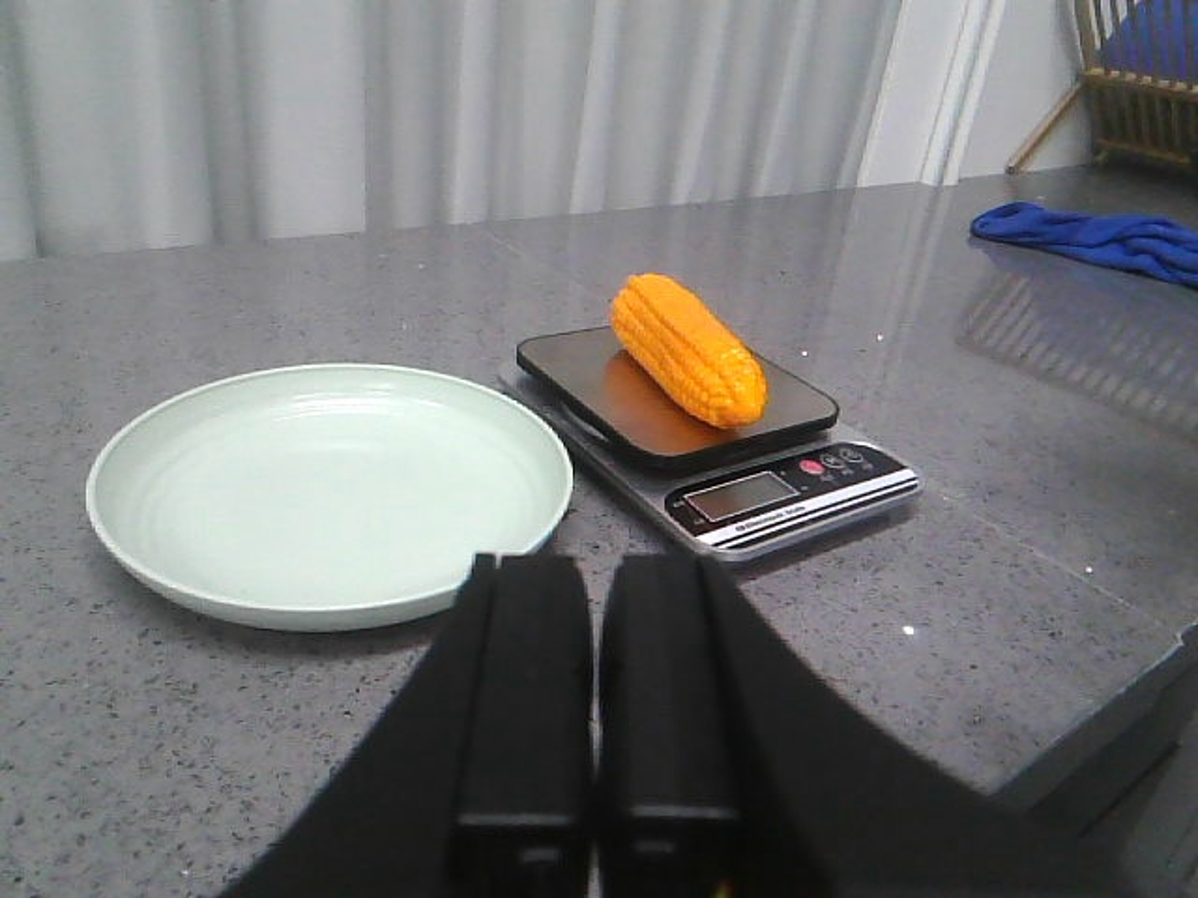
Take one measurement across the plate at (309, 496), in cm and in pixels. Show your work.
Actual size: about 18.9 cm
Opposite edges: (87, 497), (568, 497)
Size in pixels = 568 - 87 = 481 px
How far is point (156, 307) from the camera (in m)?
0.595
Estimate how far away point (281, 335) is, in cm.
57.6
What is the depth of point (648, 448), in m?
0.432
